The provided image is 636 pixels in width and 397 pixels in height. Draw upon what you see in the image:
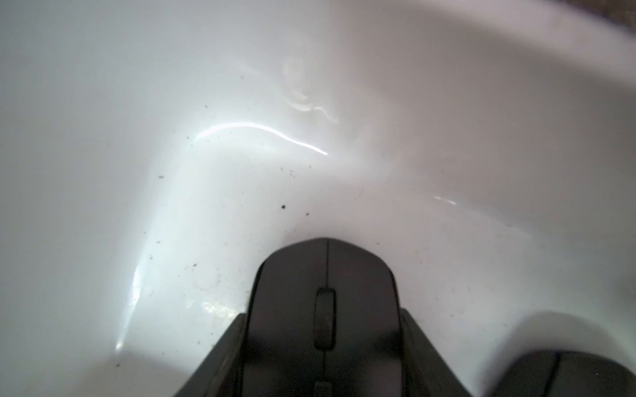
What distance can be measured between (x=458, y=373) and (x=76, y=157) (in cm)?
18.2

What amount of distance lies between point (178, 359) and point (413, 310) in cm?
10.8

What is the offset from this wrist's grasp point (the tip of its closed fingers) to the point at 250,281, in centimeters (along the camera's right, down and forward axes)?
(-2.9, -1.7, 0.2)

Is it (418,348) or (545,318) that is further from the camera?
(545,318)

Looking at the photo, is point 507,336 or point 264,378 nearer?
point 264,378

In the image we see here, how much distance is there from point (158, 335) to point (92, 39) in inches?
4.47

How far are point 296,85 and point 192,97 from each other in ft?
0.14

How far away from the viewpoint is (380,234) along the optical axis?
0.10 meters

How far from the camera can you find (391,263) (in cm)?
9.6

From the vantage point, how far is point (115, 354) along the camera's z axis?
0.10 m

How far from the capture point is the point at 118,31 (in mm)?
80

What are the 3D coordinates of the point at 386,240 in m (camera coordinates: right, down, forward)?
(0.030, 0.016, 0.095)

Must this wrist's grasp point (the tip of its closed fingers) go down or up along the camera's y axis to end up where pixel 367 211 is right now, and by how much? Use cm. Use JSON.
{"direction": "up", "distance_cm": 4.6}

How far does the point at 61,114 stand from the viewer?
0.09 m

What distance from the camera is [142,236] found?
0.10m

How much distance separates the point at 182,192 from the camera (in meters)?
0.09

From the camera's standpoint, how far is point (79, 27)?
8.0 centimetres

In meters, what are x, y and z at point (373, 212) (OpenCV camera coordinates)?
(0.024, 0.005, 0.094)

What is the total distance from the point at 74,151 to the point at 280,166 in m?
0.08

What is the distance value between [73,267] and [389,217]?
139 millimetres

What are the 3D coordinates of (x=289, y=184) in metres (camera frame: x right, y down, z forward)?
(-0.011, -0.006, 0.093)

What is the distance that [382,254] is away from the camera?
0.10 meters

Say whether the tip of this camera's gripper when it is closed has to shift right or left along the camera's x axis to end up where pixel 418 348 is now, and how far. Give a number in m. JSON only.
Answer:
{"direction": "right", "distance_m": 0.033}

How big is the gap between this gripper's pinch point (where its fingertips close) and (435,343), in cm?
5.3
